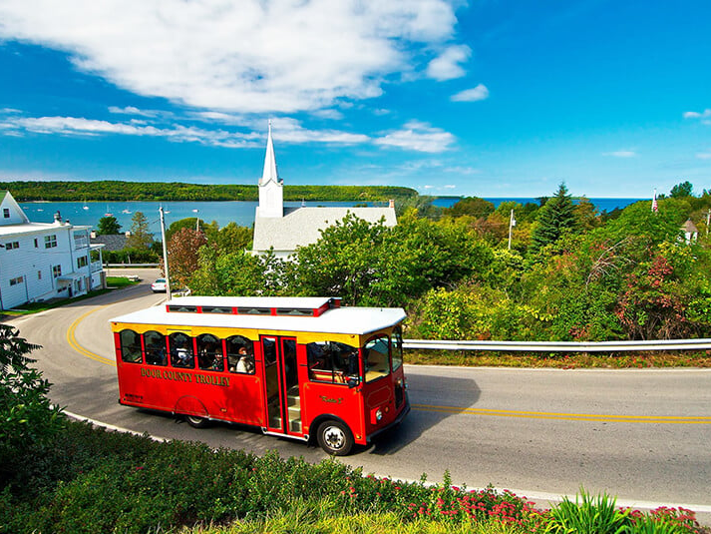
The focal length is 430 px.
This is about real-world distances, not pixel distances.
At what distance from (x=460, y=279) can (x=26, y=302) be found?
33417 mm

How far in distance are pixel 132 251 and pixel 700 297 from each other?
69.8 metres

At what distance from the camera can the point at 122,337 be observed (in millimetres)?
10828

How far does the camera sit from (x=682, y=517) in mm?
5551

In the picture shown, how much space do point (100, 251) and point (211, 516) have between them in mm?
49510

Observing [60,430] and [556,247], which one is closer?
[60,430]

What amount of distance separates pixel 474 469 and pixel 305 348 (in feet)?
13.5

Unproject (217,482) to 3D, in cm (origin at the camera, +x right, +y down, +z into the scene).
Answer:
(-203, 319, 631)

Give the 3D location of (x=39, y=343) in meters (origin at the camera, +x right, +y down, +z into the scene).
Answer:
(-16.12, 3.92, 21.76)

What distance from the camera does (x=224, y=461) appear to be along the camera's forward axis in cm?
703

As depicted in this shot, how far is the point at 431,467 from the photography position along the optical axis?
340 inches

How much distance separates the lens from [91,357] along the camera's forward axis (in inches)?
744

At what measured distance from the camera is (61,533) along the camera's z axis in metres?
4.84

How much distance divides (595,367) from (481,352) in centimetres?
358

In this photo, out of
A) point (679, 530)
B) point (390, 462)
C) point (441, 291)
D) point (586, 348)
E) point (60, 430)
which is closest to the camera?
point (679, 530)

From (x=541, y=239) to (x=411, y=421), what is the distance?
117ft

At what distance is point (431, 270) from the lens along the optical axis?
69.9 feet

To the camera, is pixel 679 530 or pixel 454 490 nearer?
pixel 679 530

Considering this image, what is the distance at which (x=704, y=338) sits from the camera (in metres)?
14.0

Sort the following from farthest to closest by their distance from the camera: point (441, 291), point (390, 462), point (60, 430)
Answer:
point (441, 291) > point (390, 462) > point (60, 430)

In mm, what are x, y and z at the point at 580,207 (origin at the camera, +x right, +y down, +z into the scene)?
(37205, -9861, 70547)

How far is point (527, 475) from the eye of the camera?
8.12 metres

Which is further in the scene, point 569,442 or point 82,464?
point 569,442
